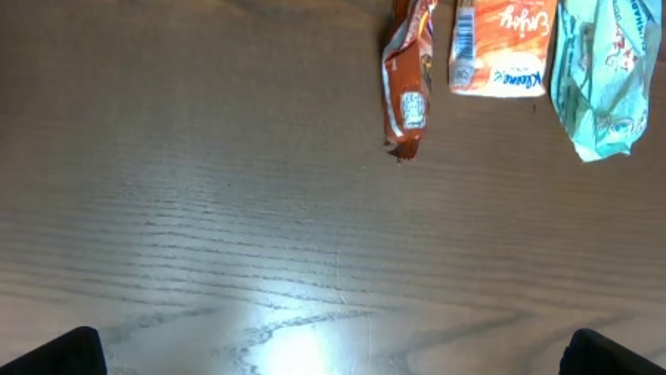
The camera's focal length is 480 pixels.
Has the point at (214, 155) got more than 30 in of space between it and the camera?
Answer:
No
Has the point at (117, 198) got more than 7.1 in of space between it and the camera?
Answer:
Yes
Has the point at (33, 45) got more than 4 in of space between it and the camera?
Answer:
Yes
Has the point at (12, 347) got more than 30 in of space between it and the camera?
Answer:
No
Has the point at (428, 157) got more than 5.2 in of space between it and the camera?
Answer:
Yes
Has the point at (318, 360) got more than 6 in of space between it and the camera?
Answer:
Yes
